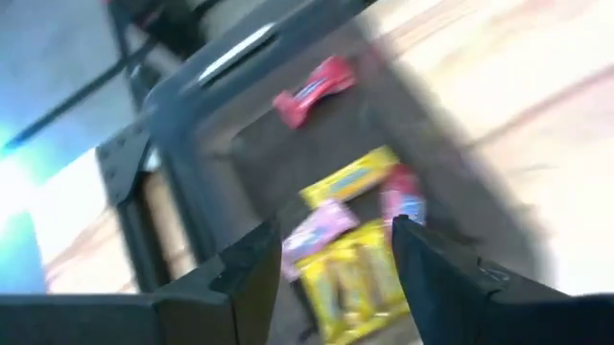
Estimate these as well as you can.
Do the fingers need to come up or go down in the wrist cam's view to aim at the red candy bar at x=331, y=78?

Up

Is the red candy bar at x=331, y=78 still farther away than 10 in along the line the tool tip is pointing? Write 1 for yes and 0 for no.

0

